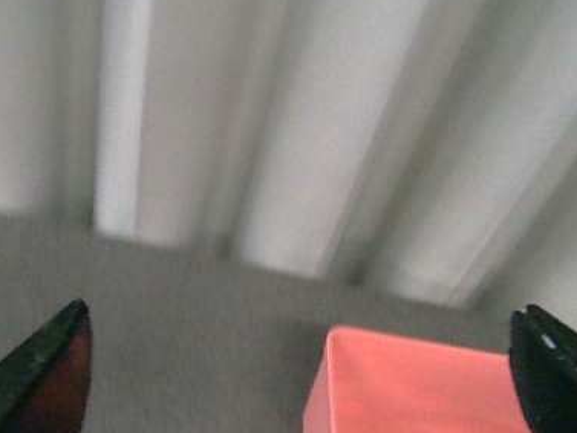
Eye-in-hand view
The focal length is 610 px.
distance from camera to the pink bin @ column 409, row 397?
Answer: Its depth is about 52.8 cm.
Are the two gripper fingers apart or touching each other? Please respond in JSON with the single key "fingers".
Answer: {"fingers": "apart"}
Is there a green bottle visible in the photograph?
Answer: No, there is not.
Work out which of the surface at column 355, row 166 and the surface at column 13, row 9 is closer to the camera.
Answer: Going with the surface at column 13, row 9.
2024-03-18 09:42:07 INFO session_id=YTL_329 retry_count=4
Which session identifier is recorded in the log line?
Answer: YTL_329
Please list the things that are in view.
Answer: A pinkish-red bin, a grey surface, a pale pleated curtain and two dark gripper fingers are in view.
